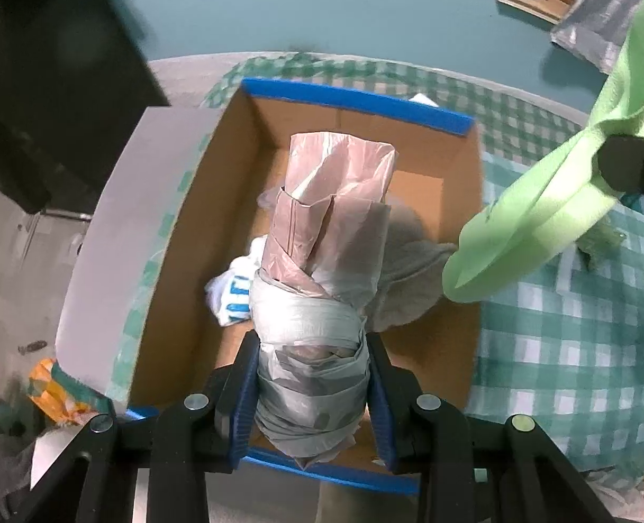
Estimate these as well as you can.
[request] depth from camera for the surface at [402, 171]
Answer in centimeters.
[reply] 35.7
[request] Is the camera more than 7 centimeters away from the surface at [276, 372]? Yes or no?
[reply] Yes.
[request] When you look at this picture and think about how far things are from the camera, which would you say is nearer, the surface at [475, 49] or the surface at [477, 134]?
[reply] surface at [477, 134]
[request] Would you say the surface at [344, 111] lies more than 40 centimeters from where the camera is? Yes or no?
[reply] No.
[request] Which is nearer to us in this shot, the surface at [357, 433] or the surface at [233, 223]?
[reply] surface at [357, 433]
